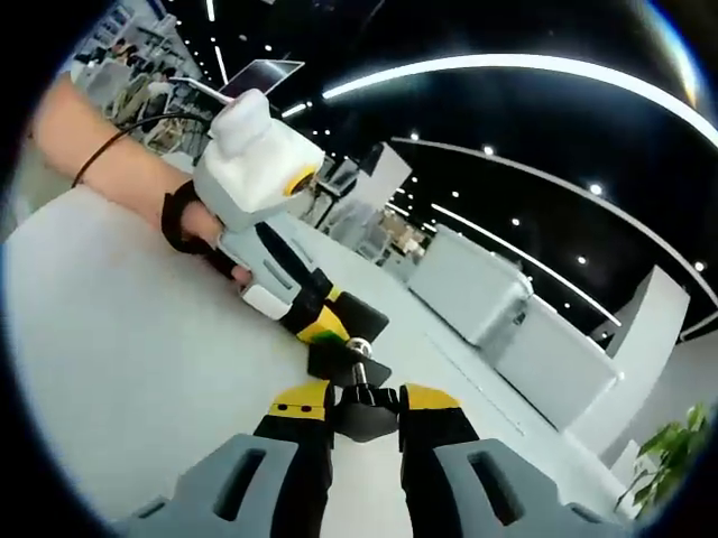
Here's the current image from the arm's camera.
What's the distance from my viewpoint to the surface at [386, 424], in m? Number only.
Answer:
0.094
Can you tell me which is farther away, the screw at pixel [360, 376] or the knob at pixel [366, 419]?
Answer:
screw
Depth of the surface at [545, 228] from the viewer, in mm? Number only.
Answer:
3402
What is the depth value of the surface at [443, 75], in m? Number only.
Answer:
2.152
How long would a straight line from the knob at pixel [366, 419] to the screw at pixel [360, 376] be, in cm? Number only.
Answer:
4.2
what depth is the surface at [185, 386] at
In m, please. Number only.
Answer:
0.075
